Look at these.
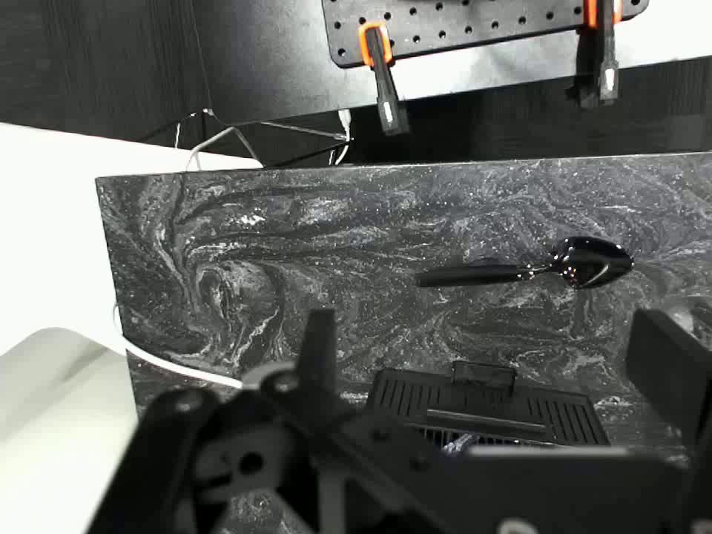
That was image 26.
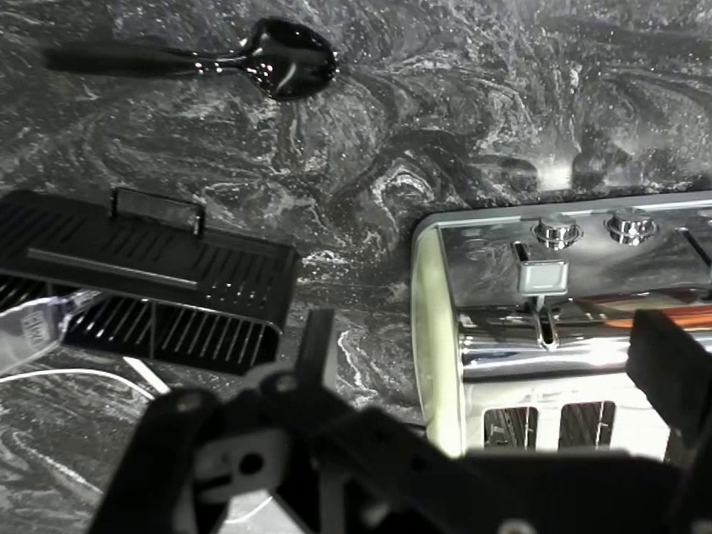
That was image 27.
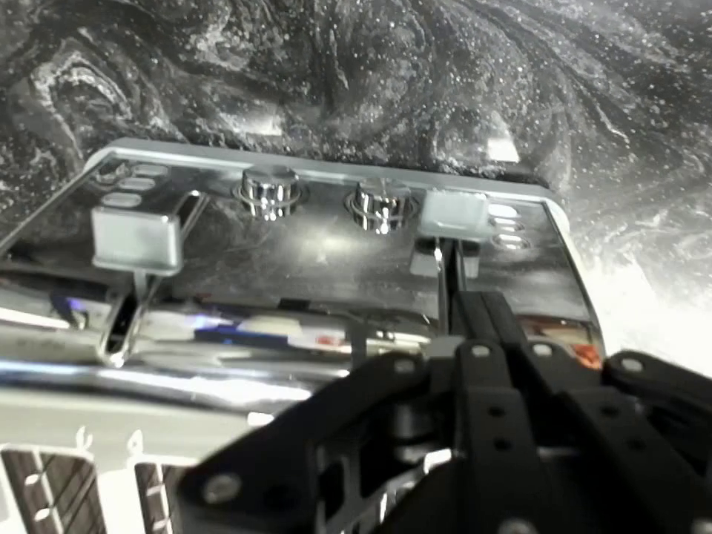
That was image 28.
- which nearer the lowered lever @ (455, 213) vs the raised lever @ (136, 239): The raised lever
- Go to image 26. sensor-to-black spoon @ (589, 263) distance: 21.8 in
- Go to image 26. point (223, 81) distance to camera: 24.7 in
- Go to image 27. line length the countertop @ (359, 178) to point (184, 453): 14.9 in
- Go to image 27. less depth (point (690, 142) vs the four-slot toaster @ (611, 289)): The four-slot toaster @ (611, 289)
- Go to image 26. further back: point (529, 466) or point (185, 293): Point (185, 293)
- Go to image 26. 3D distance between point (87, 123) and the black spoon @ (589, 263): 64.3 in
